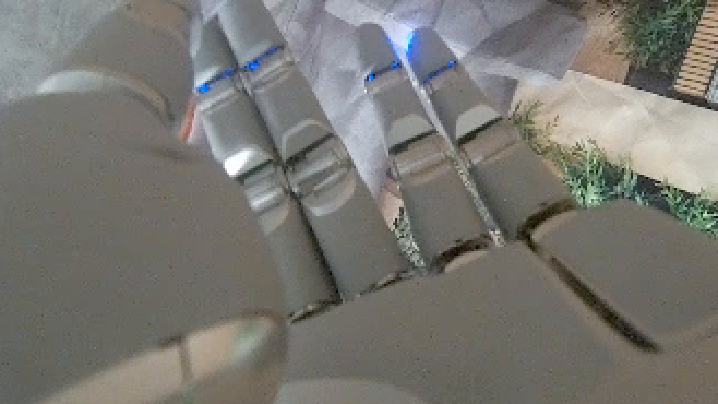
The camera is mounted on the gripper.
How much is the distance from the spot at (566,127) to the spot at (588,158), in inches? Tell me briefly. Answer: 1.5 inches or so.
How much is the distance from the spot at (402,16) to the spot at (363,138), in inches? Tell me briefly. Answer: 6.6 inches or so.
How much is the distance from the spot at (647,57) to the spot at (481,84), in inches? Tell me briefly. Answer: 7.2 inches or so.
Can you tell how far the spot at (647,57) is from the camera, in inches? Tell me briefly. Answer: 18.7 inches or so.
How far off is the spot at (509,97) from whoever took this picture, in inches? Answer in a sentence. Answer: The spot at (509,97) sits about 21.8 inches away.
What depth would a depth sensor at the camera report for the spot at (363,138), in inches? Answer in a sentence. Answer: It's roughly 27.8 inches from the lens.
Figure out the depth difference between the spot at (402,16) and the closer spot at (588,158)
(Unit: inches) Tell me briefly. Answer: 6.0 inches, approximately.
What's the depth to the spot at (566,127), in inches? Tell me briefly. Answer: Around 20.3 inches.
